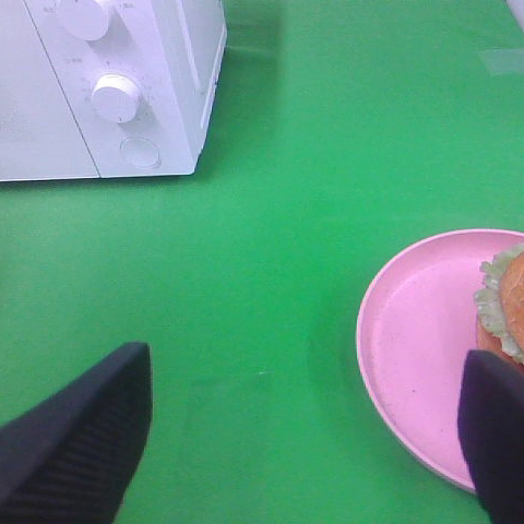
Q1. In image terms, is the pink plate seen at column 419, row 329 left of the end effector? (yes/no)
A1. no

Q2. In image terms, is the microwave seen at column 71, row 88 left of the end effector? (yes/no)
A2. yes

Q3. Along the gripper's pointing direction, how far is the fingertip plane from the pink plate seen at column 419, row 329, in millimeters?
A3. about 238 mm

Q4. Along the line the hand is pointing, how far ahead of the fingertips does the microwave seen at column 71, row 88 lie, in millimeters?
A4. about 368 mm

